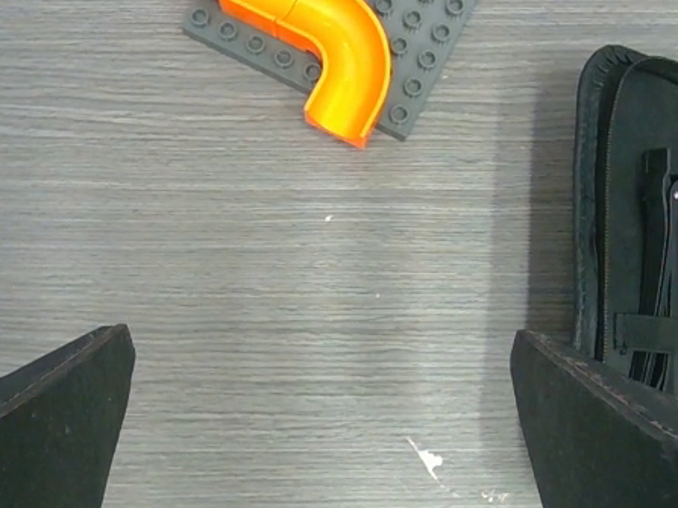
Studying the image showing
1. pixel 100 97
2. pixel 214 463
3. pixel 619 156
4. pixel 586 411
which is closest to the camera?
pixel 586 411

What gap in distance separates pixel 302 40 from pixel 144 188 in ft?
0.354

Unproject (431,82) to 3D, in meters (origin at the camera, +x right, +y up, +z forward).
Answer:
(0.046, 0.086, 0.329)

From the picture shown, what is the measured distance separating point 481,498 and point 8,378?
10.09 inches

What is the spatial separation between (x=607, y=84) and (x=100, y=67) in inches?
9.76

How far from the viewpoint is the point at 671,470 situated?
8.1 cm

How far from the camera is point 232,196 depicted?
0.330 m

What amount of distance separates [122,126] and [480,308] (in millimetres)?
203

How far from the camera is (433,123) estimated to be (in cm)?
33.5

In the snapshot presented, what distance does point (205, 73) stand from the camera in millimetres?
338

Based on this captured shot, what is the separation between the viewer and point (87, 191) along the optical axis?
0.330 m

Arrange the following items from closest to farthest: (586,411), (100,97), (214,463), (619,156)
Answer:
(586,411) < (619,156) < (214,463) < (100,97)

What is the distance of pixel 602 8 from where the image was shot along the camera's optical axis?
34.4cm

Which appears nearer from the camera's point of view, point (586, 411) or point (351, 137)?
point (586, 411)

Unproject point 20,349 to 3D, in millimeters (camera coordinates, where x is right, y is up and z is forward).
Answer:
(-158, -47, 320)

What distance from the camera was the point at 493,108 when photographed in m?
0.336

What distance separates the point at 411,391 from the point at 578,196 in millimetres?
120

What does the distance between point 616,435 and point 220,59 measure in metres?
0.293

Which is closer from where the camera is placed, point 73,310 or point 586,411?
point 586,411

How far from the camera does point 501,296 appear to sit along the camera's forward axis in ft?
1.064

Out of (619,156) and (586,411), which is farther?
(619,156)

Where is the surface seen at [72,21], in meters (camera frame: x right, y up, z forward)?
(-0.140, 0.122, 0.341)

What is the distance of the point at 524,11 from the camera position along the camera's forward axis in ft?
1.125
